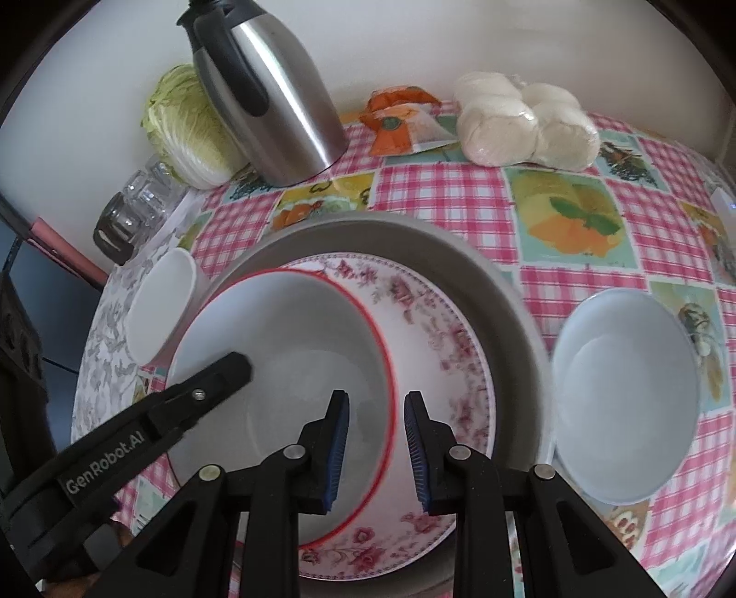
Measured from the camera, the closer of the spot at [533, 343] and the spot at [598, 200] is the spot at [533, 343].
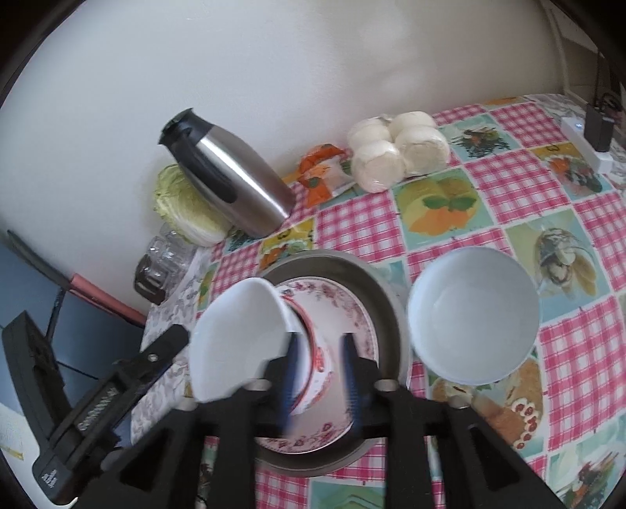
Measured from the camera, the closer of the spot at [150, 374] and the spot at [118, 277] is the spot at [150, 374].
